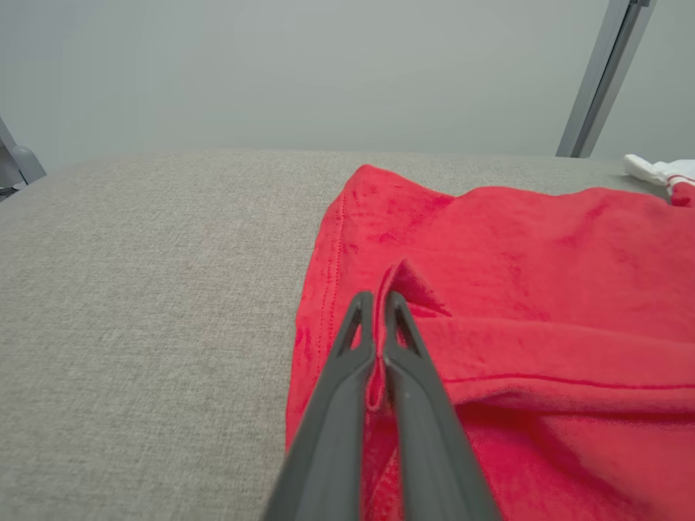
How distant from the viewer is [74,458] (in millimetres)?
135

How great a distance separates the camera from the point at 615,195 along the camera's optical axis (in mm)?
214

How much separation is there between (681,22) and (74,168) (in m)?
0.75

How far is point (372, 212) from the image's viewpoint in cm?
20.7

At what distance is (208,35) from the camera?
1.619ft

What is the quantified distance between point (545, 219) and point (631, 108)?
0.50 meters

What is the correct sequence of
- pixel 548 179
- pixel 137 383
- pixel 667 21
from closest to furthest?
pixel 137 383 < pixel 548 179 < pixel 667 21

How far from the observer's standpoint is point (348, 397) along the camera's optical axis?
0.07 metres

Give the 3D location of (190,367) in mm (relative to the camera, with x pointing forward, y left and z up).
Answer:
(158, 66, -46)

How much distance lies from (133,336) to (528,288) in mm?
187

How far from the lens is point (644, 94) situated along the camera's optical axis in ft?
1.62

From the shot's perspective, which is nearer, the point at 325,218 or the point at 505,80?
the point at 325,218

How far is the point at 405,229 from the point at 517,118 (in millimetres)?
456

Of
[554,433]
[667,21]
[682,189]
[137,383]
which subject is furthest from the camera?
[667,21]

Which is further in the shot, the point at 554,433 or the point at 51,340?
the point at 51,340

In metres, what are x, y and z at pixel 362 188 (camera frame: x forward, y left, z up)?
(0.216, -0.009, 0.043)

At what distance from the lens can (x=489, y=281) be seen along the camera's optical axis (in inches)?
6.80

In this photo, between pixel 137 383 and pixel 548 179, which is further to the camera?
pixel 548 179

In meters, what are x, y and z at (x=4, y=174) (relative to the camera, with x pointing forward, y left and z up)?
(1.109, 1.009, 0.256)

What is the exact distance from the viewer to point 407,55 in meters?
0.49

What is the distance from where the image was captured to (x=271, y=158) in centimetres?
31.7

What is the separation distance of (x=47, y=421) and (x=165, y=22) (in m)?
0.53

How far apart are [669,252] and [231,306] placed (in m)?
0.23
